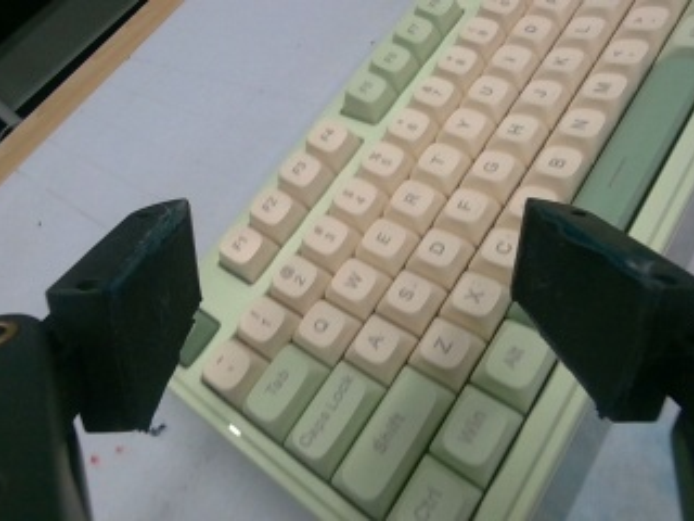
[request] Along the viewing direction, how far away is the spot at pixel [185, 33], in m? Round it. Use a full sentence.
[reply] The depth of the spot at pixel [185, 33] is 0.35 meters.
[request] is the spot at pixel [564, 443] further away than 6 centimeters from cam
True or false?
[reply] true
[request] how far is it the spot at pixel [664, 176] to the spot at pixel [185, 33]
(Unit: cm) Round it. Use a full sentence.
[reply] Measured point to point, the spot at pixel [664, 176] and the spot at pixel [185, 33] are 33 centimeters apart.
